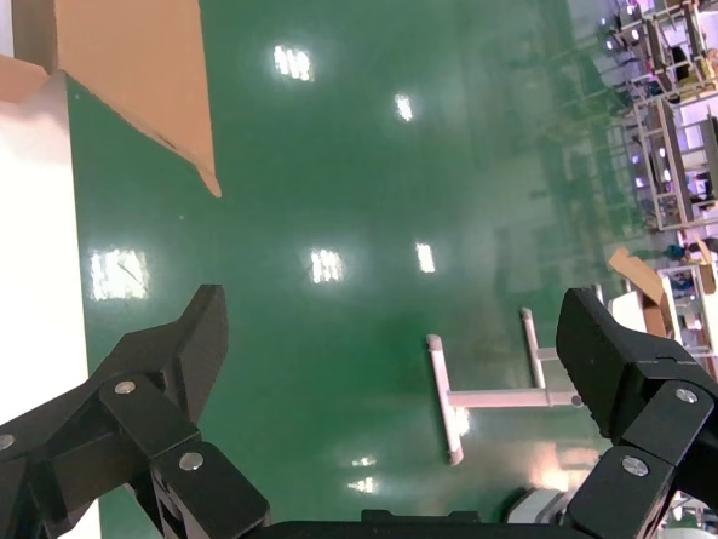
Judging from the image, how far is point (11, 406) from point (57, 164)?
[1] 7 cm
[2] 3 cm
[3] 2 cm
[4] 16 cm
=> [4]
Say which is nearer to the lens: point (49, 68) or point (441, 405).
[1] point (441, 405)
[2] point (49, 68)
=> [2]
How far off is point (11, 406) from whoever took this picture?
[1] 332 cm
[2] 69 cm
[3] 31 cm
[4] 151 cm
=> [3]
